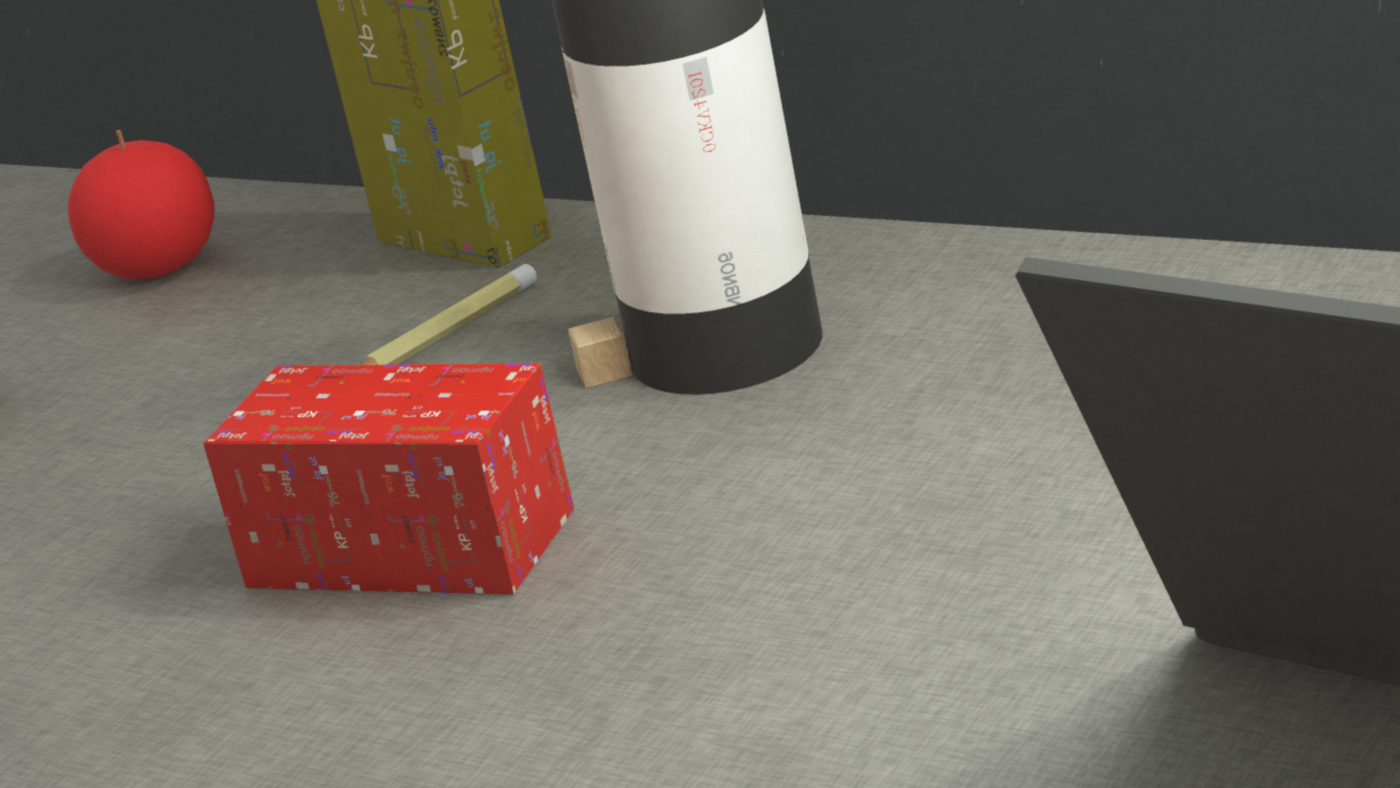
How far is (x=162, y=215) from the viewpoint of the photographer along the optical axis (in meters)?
1.458

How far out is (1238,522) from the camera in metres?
0.935

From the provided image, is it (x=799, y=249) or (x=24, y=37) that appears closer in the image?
(x=799, y=249)

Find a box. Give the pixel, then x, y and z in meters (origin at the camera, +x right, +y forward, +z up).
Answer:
(392,477), at (-0.120, 1.121, -0.033)

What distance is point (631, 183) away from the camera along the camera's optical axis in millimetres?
1218

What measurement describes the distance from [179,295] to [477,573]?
0.402 metres

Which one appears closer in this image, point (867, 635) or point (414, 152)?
point (867, 635)

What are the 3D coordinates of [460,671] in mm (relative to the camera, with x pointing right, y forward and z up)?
(-91, 1086, -105)

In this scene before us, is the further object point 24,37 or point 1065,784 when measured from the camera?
point 24,37

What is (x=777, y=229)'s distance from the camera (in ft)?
4.060

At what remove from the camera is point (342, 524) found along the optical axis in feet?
3.744

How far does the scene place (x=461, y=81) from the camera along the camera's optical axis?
1382 millimetres

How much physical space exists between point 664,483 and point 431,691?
0.161 meters

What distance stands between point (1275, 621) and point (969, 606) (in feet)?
0.424

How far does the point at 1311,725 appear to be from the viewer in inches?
37.57

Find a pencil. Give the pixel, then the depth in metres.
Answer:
[453, 317], 1.361 metres

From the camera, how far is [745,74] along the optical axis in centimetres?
120.5

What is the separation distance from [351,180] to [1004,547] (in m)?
0.836

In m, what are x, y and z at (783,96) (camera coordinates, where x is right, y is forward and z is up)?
(0.047, 1.627, 0.169)
